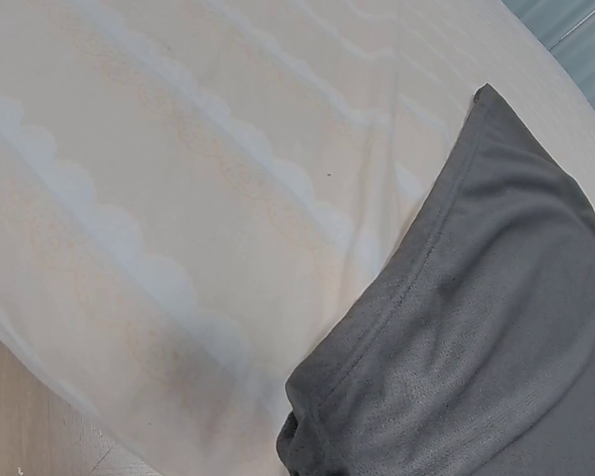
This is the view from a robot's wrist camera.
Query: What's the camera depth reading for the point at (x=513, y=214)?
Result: ~0.209 m
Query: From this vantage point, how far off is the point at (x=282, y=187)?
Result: ~0.154 m
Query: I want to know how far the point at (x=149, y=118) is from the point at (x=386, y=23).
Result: ~0.272 m
